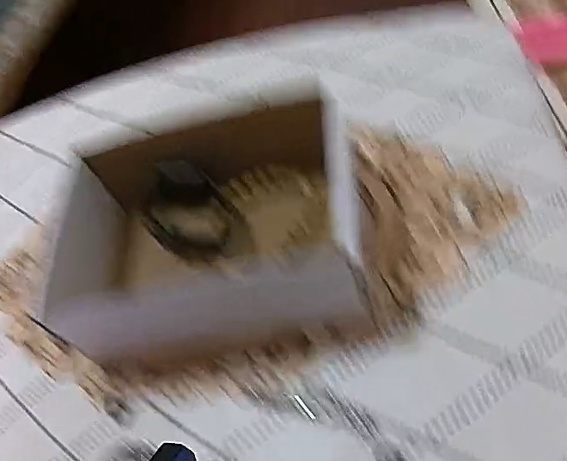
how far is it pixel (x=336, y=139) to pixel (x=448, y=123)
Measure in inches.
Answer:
4.9 inches.
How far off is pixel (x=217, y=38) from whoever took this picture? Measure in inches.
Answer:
52.1 inches.
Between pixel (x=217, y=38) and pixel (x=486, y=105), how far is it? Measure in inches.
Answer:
43.4 inches.
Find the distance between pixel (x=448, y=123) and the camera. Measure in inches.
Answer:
13.9 inches.
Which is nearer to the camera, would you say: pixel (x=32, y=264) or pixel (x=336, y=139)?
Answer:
Pixel (x=336, y=139).
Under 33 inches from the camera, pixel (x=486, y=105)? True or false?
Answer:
True.
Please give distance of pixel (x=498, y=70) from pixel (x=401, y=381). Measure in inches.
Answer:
9.9 inches.
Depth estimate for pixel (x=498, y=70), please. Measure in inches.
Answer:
14.6 inches.
